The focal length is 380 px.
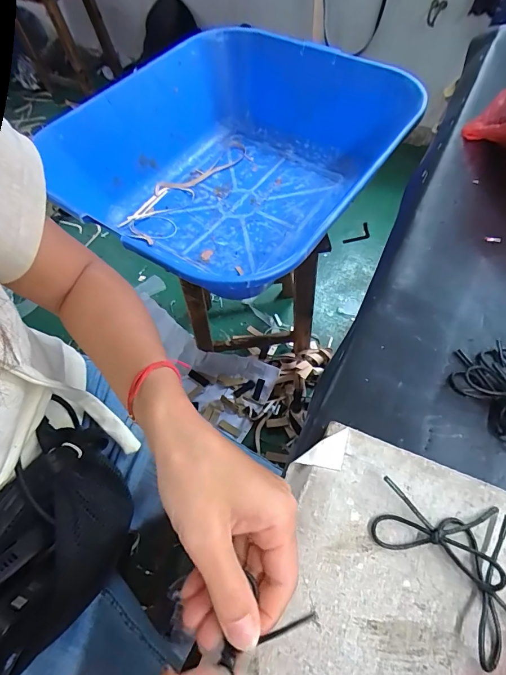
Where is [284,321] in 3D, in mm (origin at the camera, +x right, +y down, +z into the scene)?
(96, -48, 1147)

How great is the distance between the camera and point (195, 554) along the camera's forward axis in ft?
0.61

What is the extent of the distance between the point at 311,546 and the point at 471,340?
218 mm

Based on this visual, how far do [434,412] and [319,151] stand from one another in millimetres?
728

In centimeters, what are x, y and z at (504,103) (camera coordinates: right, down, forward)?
(27.4, -25.5, 41.6)

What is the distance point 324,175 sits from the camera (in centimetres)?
83.1

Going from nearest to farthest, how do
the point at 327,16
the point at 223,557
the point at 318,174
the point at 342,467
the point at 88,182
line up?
the point at 223,557 < the point at 342,467 < the point at 88,182 < the point at 318,174 < the point at 327,16

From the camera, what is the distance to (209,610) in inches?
7.91

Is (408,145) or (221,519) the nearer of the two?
(221,519)

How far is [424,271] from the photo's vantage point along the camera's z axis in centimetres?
36.3

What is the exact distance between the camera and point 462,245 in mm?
380

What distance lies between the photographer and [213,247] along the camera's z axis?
731mm

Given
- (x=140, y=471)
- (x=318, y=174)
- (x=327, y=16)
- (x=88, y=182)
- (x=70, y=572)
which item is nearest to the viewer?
(x=70, y=572)

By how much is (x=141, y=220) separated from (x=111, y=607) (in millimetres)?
648

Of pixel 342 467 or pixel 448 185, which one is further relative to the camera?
pixel 448 185

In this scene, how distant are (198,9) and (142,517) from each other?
202.0 centimetres

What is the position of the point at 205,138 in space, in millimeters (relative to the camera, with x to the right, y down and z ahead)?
(-109, -460, 881)

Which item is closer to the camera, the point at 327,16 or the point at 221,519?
the point at 221,519

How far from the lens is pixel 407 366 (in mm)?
317

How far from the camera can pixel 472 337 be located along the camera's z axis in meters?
0.33

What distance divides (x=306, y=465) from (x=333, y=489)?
23 mm

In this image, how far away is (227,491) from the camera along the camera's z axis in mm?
195

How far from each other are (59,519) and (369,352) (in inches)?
11.34
